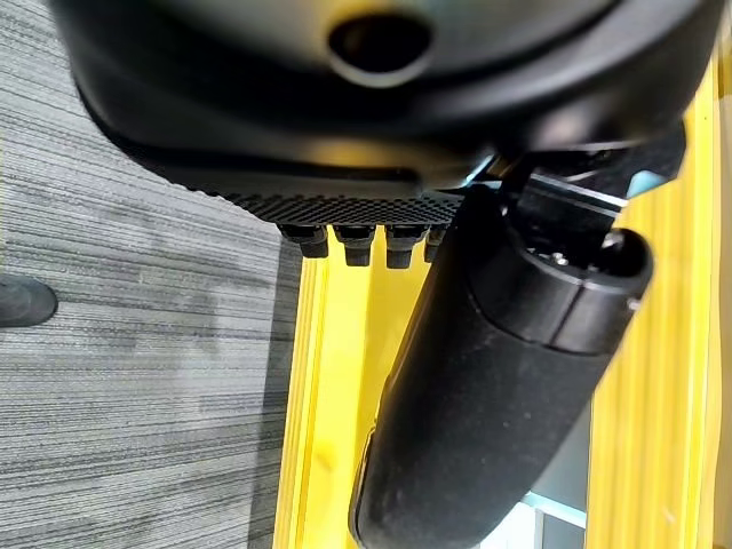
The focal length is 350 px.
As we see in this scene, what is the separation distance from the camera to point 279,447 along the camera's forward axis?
65.1cm

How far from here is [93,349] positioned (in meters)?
0.474

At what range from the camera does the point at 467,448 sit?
8.0cm

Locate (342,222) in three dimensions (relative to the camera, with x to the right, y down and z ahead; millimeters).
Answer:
(-14, -21, 112)

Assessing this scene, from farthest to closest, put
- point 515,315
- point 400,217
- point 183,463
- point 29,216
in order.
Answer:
point 183,463, point 29,216, point 400,217, point 515,315

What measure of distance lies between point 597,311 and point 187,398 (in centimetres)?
62.3

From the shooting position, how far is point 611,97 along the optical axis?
0.047 meters

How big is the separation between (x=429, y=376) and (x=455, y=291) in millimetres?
22

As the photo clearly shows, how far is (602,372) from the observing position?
0.071 m

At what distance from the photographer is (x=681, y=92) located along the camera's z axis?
49 millimetres

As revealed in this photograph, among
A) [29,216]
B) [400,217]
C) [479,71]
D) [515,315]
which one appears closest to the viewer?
[479,71]

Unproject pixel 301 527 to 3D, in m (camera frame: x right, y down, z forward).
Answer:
(-0.113, 0.322, 0.466)

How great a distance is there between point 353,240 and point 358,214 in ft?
0.236

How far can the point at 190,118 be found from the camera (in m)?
0.049

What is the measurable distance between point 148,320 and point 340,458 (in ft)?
1.147

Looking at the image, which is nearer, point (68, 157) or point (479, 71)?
point (479, 71)

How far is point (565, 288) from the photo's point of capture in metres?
0.061

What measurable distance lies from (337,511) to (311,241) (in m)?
0.478

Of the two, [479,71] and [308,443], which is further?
[308,443]

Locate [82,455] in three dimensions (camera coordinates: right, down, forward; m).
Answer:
(-0.409, 0.226, 0.464)

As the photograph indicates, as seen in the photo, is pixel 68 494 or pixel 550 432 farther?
pixel 68 494

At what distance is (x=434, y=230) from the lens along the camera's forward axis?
0.512 feet

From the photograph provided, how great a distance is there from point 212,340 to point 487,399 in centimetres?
58.9
